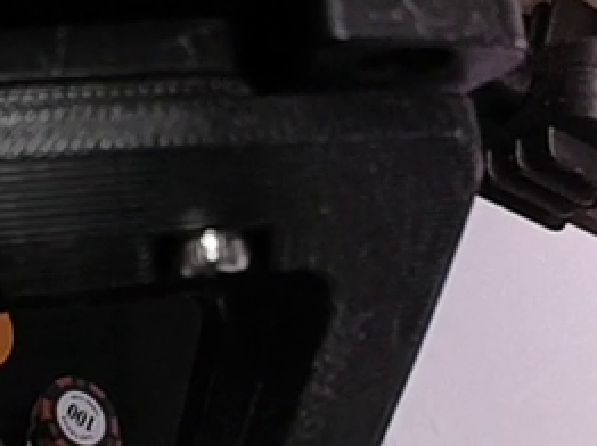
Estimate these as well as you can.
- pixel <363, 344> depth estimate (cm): 6
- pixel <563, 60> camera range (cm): 9
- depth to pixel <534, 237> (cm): 53
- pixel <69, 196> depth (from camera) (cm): 5
